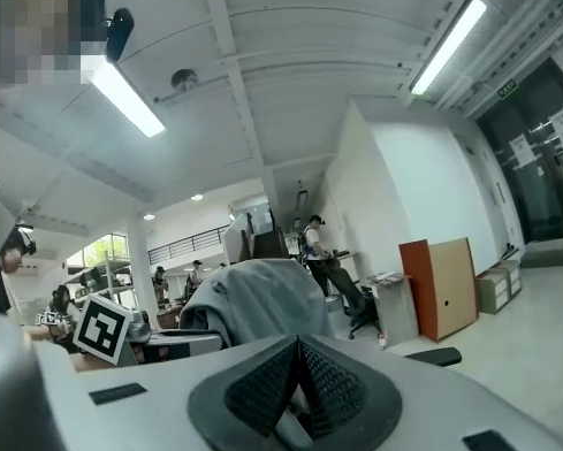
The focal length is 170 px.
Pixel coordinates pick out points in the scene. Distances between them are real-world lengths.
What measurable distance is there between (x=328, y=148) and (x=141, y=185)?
125.26 inches

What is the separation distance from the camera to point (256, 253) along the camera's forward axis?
7031 millimetres

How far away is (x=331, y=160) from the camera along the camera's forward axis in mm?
3203

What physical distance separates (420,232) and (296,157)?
2192 mm

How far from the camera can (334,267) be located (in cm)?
189.5

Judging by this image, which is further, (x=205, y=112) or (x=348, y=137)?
(x=348, y=137)

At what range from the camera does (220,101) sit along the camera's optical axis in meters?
1.667

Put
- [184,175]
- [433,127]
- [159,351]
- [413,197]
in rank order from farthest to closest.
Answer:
[184,175]
[433,127]
[413,197]
[159,351]

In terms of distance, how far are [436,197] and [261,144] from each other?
240.4cm

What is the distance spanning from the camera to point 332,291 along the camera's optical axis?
9.937 ft

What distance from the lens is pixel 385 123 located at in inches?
69.99

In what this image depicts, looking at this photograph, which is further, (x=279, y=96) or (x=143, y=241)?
(x=143, y=241)

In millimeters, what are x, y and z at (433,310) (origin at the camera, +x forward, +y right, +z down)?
(1144, 1410, 754)

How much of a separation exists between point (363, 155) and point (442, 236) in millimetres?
1350

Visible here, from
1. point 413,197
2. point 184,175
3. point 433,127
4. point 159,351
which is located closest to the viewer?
point 159,351

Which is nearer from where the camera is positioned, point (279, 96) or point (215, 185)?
point (279, 96)

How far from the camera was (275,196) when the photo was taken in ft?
12.829

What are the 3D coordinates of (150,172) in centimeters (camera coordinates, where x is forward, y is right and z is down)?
(227.3, -193.8, -83.1)

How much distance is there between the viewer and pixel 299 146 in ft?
9.140

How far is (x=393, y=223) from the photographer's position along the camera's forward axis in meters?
1.727

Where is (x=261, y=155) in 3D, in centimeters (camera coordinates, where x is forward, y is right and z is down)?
(253.9, -29.6, -103.3)

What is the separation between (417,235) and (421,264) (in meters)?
0.295

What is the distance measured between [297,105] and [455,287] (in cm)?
265.1
